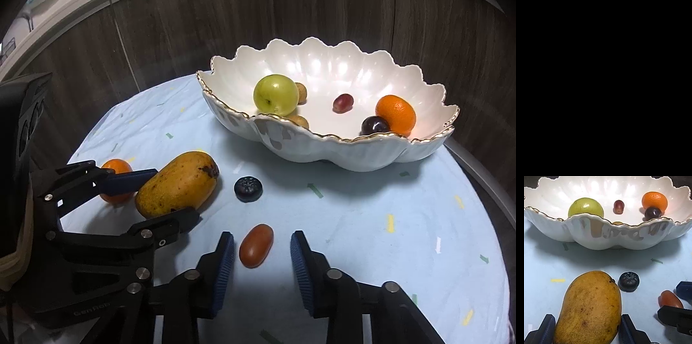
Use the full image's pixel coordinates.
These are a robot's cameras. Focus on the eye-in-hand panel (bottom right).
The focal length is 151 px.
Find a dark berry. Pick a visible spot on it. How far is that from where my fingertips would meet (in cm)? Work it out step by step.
Where the fingertips would meet: pixel (587, 318), depth ≈ 13.1 cm
Dark berry: pixel (629, 281), depth ≈ 14.4 cm
Ahead = object depth − fingertip depth = 14.4 − 13.1 = 1.3 cm
Right of the fingertips ≈ 4.1 cm
Down from the fingertips ≈ -3.2 cm
Distance = √(ahead² + right² + down²) = √(1.3² + 4.1² + (-3.2)²) = 5.4 cm
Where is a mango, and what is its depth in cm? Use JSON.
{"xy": [587, 316], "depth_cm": 10.1}
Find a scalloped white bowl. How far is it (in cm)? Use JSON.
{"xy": [638, 240], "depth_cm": 13.2}
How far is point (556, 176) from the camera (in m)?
0.416
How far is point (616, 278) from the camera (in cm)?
16.0
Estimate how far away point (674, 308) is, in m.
0.106
